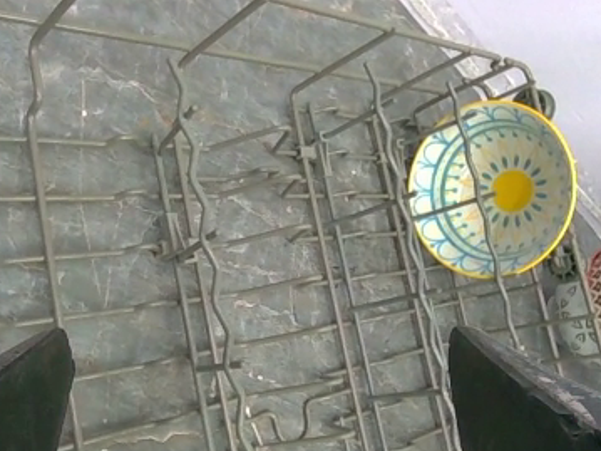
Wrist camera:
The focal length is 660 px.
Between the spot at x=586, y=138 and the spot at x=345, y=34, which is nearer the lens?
The spot at x=345, y=34.
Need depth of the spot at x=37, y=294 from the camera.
0.297 meters.
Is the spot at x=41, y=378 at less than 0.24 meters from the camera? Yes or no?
Yes.
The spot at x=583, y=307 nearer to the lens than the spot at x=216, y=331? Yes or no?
No.
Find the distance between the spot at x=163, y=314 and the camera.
0.340 meters.
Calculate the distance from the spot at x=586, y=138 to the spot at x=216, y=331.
0.461 meters.
